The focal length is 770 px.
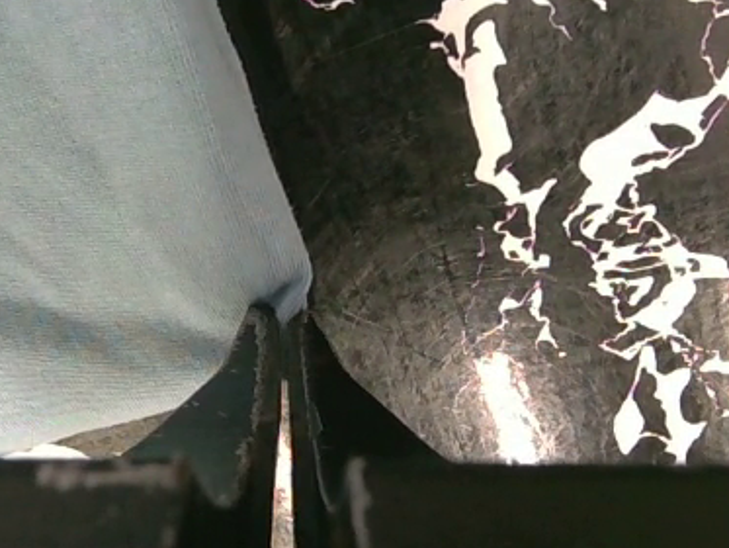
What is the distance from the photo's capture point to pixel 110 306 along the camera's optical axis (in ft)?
0.467

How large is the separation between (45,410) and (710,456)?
0.147 metres

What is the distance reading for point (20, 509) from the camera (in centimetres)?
3.2

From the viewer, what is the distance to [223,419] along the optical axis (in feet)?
0.296

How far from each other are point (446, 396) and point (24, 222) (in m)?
0.093

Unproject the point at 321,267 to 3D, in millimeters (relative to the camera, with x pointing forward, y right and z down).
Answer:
(148, -9, -1)

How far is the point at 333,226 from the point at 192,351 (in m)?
0.037

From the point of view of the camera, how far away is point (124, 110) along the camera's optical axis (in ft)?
0.406

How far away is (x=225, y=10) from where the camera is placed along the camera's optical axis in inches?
4.73

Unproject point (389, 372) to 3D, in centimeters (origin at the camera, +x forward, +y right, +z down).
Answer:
(16.4, 0.5, 2.1)

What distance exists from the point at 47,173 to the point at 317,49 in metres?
0.051

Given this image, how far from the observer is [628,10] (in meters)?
0.125

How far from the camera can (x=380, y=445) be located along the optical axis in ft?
0.277

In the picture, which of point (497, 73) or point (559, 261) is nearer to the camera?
point (497, 73)

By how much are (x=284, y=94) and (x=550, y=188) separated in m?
0.051

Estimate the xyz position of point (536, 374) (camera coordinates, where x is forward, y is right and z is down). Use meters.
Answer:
(0.166, 0.036, 0.021)

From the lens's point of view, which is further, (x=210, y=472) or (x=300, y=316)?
(x=300, y=316)

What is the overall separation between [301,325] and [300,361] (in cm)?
2.0

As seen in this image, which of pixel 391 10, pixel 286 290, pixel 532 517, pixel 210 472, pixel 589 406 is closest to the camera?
pixel 532 517

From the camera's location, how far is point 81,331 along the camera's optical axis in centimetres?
14.4

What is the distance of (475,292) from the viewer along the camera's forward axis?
154 millimetres

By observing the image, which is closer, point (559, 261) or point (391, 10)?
point (391, 10)

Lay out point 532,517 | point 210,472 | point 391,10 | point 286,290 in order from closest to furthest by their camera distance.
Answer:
point 532,517, point 210,472, point 391,10, point 286,290
